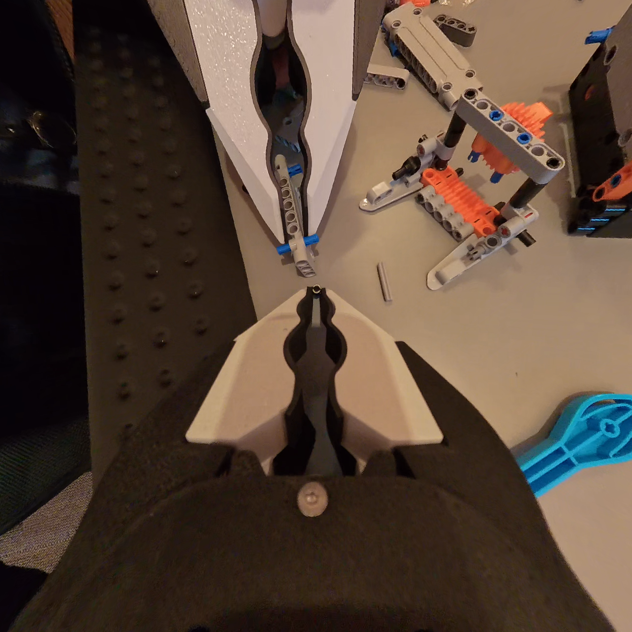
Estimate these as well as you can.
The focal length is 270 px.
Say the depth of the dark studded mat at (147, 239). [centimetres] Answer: around 16.4 cm
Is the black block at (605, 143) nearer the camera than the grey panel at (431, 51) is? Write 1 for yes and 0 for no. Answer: 1
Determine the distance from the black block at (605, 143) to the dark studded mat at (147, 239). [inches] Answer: around 10.2 in
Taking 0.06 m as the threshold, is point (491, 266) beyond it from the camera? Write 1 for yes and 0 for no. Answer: 1
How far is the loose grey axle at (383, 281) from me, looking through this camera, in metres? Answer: around 0.151 m
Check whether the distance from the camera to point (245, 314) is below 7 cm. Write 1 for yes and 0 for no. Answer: 0
